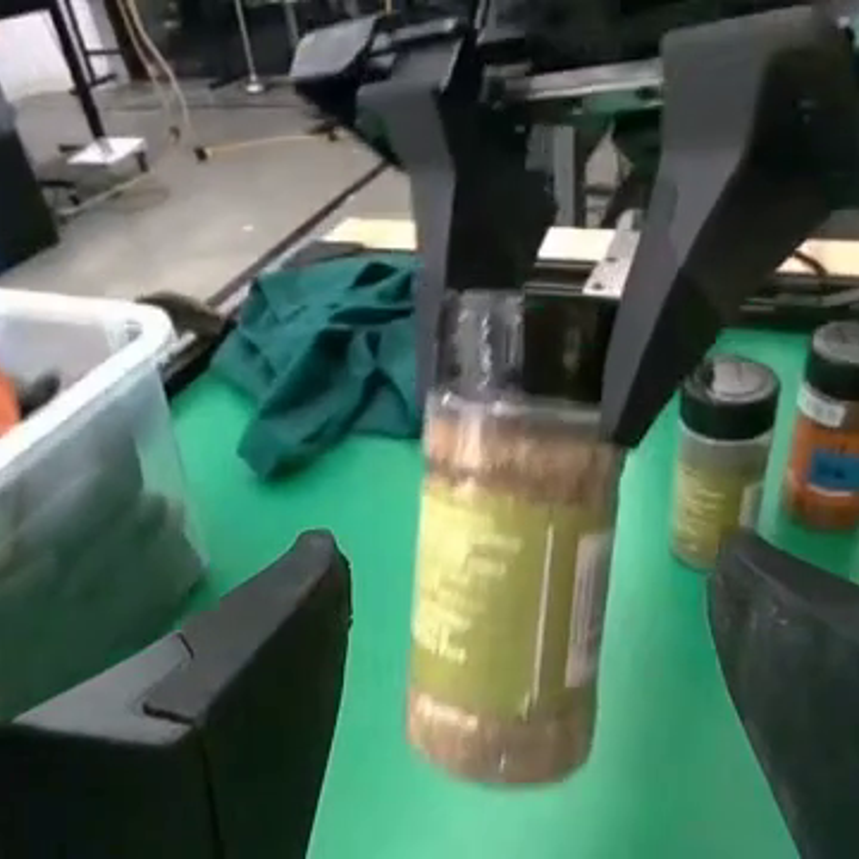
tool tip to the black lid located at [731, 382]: 281 millimetres
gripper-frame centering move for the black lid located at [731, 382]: 117 millimetres right, then 44 millimetres down
